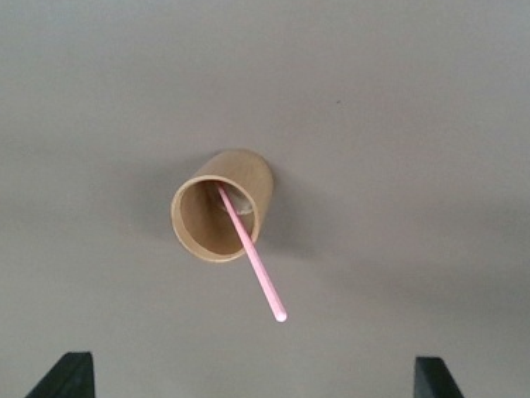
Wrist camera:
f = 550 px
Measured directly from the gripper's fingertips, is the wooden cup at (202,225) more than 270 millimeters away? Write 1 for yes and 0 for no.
1
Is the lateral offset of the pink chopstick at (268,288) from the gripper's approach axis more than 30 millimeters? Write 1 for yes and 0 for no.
1
